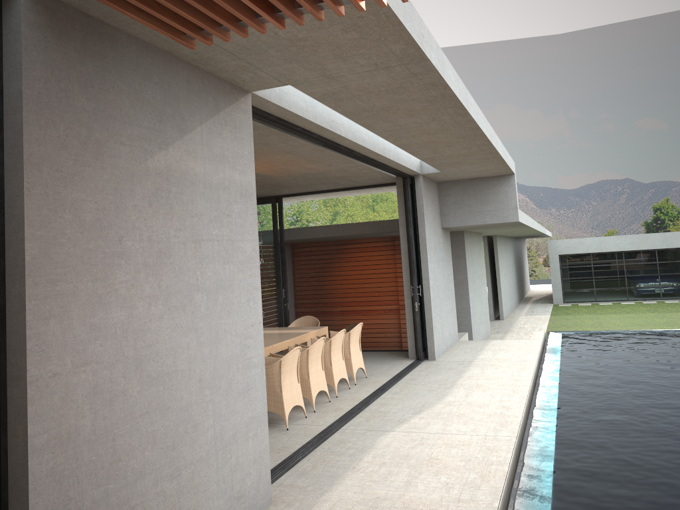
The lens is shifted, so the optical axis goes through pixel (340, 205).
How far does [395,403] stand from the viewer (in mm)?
7404

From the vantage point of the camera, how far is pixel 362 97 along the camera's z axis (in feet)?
17.2

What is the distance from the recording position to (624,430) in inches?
228

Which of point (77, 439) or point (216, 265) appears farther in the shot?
point (216, 265)

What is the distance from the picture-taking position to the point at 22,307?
2.67 meters

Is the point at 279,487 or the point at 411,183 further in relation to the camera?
the point at 411,183

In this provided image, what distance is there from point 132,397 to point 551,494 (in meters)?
3.18

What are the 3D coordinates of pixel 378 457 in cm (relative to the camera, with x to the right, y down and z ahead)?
(36, 234, 545)

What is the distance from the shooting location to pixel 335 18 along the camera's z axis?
3.48 meters

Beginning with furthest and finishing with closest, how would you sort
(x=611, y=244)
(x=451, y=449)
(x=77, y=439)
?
1. (x=611, y=244)
2. (x=451, y=449)
3. (x=77, y=439)

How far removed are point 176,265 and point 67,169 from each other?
1001 millimetres

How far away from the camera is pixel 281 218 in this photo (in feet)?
40.5

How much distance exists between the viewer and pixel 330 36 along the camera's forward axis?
12.3ft

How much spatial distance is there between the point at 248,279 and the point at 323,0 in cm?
241

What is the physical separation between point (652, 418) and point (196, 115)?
217 inches

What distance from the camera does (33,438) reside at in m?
2.64

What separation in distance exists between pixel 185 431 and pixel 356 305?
12.0 meters

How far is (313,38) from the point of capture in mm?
3771

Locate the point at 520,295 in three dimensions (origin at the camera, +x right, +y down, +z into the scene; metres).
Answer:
(8.58, 4.25, 27.92)

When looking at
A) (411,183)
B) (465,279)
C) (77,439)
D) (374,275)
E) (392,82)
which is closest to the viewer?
(77,439)

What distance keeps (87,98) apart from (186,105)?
35.4 inches

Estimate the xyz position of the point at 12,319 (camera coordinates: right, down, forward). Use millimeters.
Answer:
(-1503, 520, 2692)

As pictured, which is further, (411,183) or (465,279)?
(465,279)
